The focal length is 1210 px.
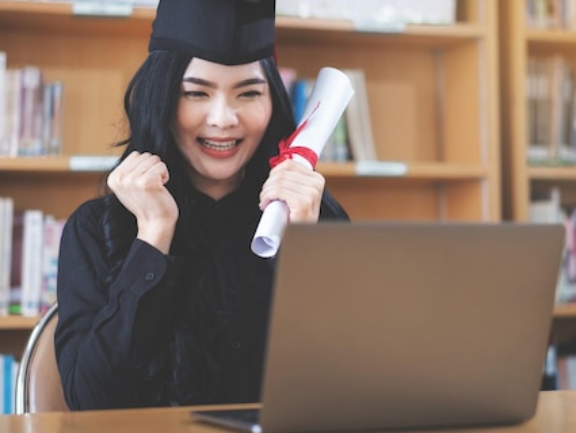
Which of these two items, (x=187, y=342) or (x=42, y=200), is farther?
(x=42, y=200)

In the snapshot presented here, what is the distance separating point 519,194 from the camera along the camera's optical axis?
3623 millimetres

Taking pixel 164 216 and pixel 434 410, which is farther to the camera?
pixel 164 216

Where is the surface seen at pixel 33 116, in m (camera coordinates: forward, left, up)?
(3.27, 0.69, 0.27)

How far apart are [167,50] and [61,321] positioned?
47cm

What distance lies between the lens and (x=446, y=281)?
1.05 m

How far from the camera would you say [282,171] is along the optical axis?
1.83 metres

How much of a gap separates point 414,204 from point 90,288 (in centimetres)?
212

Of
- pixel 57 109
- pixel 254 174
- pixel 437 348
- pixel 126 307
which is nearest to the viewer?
pixel 437 348

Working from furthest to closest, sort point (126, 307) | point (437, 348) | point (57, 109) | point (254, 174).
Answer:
1. point (57, 109)
2. point (254, 174)
3. point (126, 307)
4. point (437, 348)

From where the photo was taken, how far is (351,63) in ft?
12.5

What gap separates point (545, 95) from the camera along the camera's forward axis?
376 centimetres

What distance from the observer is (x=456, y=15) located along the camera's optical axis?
3.82m

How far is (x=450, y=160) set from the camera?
3837mm

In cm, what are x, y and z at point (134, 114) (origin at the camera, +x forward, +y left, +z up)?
(202, 26, 17)

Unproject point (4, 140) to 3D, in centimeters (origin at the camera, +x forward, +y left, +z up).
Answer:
(323, 76, 20)

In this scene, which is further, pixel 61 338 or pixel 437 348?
pixel 61 338

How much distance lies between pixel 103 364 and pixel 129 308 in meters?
0.09

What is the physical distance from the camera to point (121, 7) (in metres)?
3.22

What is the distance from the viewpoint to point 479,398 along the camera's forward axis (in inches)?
43.7

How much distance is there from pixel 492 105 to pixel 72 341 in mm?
2089

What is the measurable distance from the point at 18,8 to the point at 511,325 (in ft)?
7.74

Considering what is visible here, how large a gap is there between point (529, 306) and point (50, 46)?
2.64 m
